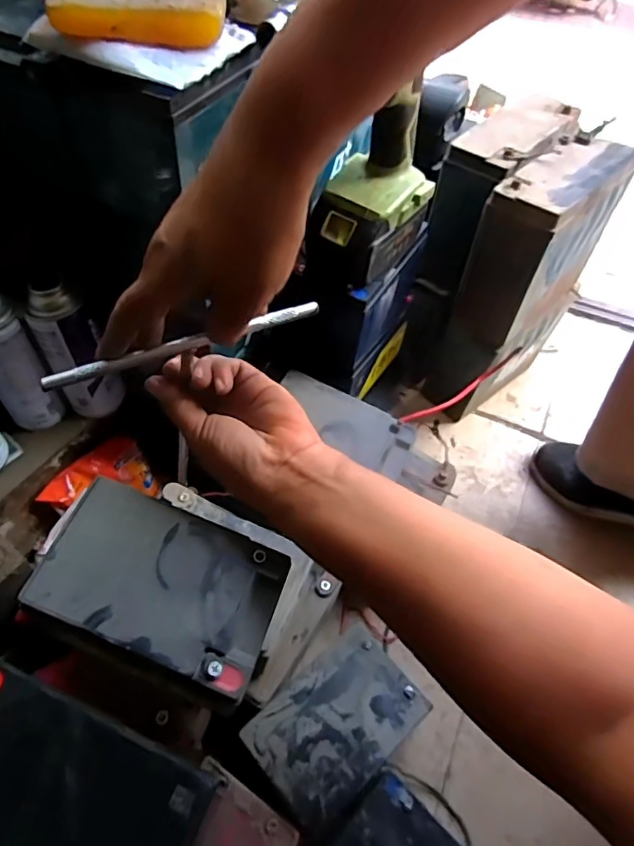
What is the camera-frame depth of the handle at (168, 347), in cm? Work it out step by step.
Edge pixels: (41, 385), (319, 307)
Real size across the view: about 18.1 cm
Size in the image = sqrt((319 - 41)^2 + (385 - 307)^2) = 289 px
Focal length: about 540 px
Depth = focal length * real size / size in the image = 540 * 18.1 / 289 = 33.8 cm
